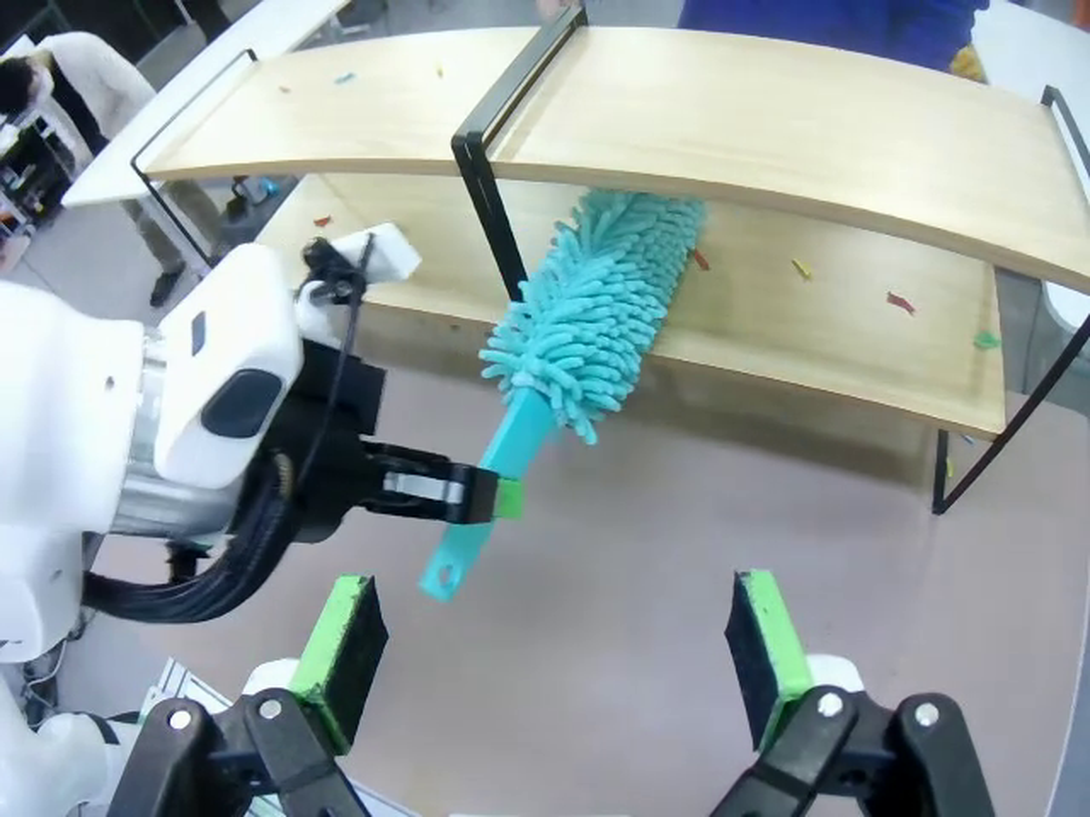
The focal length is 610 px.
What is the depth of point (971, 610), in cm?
46.4
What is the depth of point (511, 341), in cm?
39.1
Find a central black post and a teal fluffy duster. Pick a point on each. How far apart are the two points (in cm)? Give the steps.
Central black post: at (493, 189), depth ≈ 37.6 cm
Teal fluffy duster: at (596, 315), depth ≈ 40.3 cm
Offset across the image ≈ 10.4 cm
Depth offset = 40.3 - 37.6 = 2.7 cm
Distance = √(offset across the image² + depth offset²) = √(10.4² + 2.7²) = 10.7 cm
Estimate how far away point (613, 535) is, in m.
0.58
